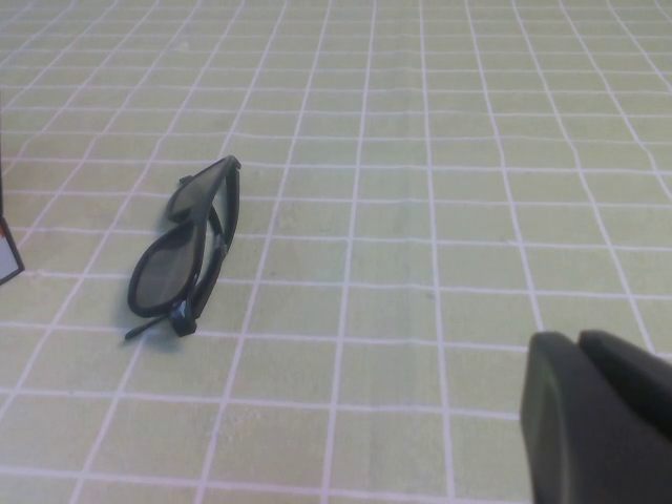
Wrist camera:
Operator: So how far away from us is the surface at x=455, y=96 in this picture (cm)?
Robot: 54.0
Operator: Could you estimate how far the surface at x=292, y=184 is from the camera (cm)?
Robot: 44.4
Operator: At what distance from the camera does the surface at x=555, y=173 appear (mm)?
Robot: 446
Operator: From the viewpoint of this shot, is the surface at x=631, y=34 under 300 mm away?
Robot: No
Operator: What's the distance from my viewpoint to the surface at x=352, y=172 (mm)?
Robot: 453
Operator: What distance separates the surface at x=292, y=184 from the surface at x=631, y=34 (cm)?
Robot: 40.9
